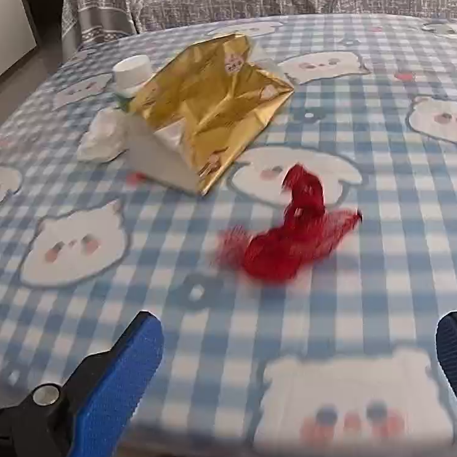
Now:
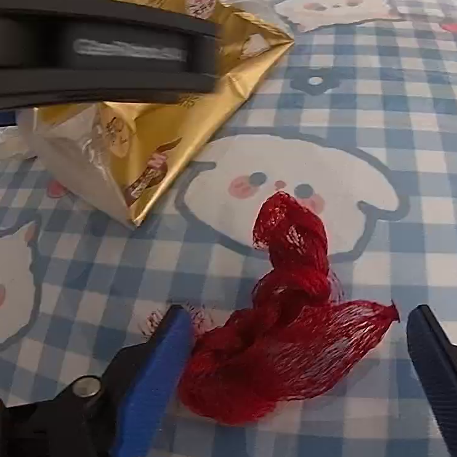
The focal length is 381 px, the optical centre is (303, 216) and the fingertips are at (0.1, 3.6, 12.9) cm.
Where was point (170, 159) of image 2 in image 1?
[222, 158]
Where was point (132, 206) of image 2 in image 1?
[200, 183]
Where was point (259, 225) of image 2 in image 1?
[286, 180]
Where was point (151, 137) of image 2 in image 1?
[206, 146]
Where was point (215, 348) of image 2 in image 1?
[262, 240]
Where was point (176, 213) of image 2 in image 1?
[227, 189]
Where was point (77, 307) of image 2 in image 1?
[163, 242]
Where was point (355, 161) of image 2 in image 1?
[336, 159]
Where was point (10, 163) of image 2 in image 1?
[87, 166]
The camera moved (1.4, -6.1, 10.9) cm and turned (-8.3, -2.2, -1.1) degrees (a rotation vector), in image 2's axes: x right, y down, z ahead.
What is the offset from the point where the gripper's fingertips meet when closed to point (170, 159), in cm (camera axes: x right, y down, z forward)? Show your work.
Match in image 1: (222, 158)
Lens distortion: too large to triangulate
Depth by eye ≈ 17.6 cm
Right of the camera ≈ -6.5 cm
Down from the camera ≈ -2.8 cm
From the fingertips = (right, down, depth) - fingertips = (-6.5, -2.8, 17.6) - (0.1, 3.6, 12.9) = (-6.6, -6.4, 4.7) cm
Between the fingers? no
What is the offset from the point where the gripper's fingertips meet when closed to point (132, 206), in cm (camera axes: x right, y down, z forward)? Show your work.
Match in image 1: (200, 183)
Lens distortion: too large to triangulate
Depth by eye ≈ 16.0 cm
Right of the camera ≈ -7.8 cm
Down from the camera ≈ -0.5 cm
From the fingertips = (right, down, depth) - fingertips = (-7.8, -0.5, 16.0) - (0.1, 3.6, 12.9) = (-7.9, -4.1, 3.1) cm
Between the fingers? no
